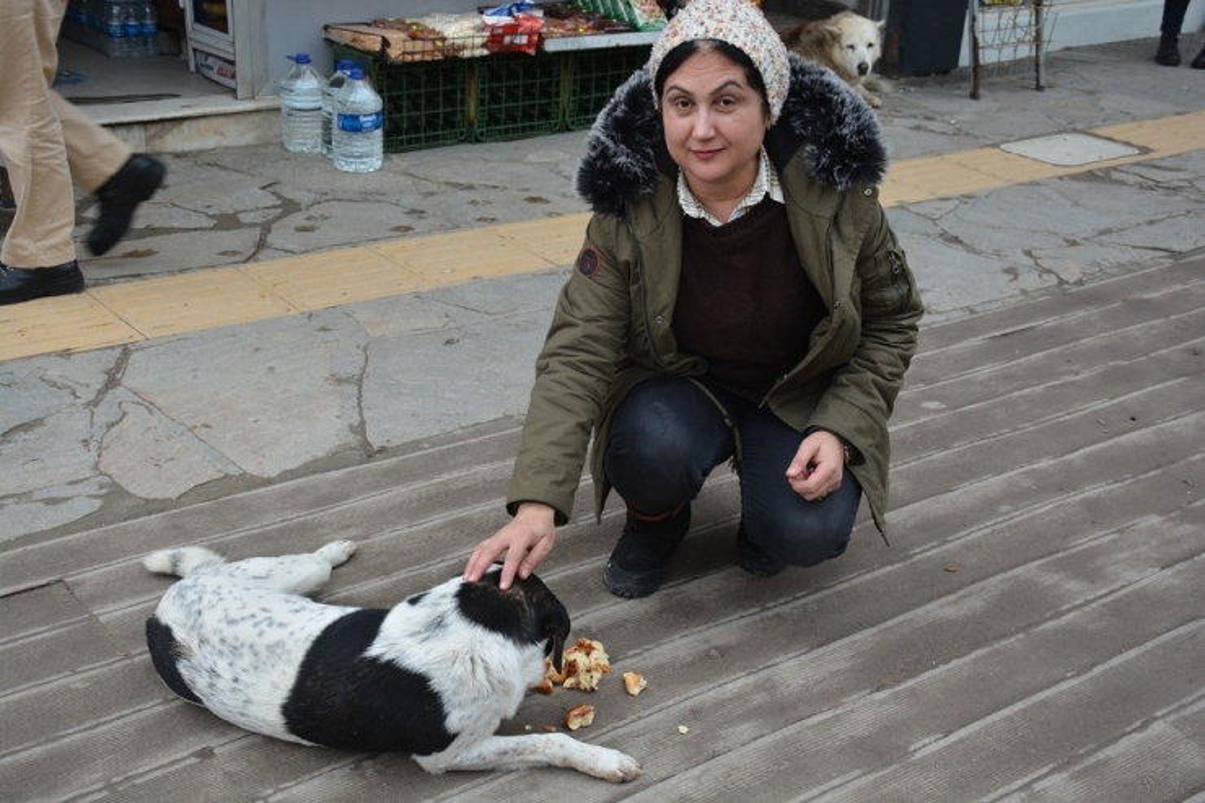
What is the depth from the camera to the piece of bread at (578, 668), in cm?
304.7
